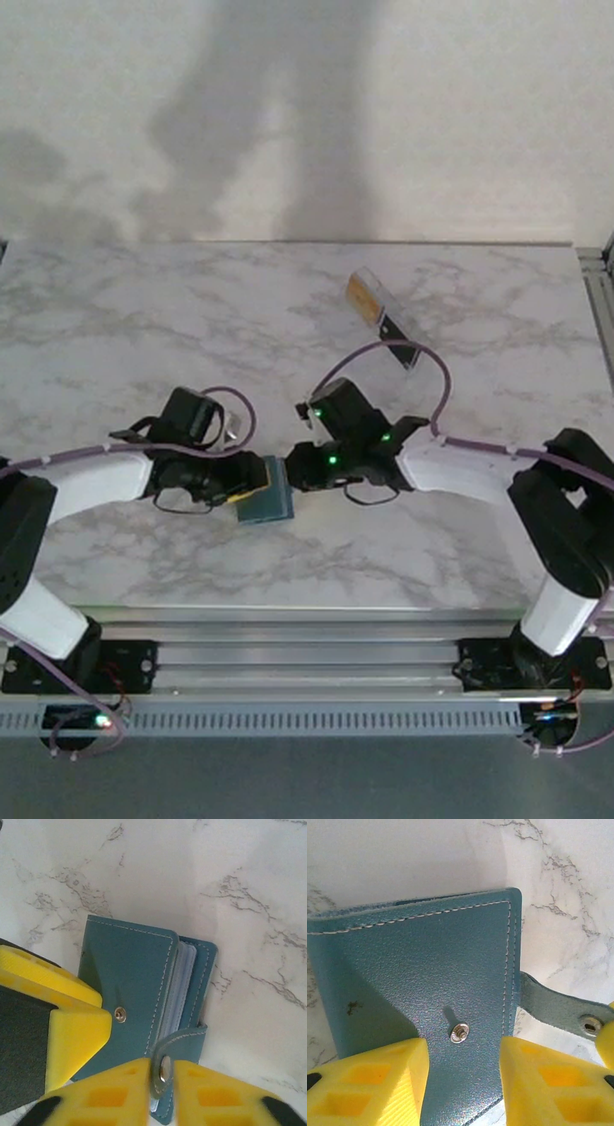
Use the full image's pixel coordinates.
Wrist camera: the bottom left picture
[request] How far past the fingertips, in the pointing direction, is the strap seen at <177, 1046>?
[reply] ~19 millimetres
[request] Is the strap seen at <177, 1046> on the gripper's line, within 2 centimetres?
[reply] yes
